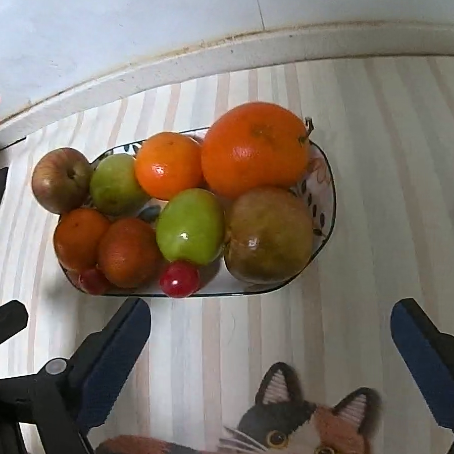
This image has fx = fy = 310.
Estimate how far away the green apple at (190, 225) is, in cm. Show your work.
Physical size ≈ 5.3 cm
Endpoints: (185, 260), (196, 188)
Size in pixels = √((196 - 185)² + (260 - 188)²) = 73 px
Distance = focal length × physical size / size in pixels = 310 × 5.3 / 73 = 22.5 cm
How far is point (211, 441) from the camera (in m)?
0.20
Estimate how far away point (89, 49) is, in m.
0.30
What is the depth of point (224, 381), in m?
0.21
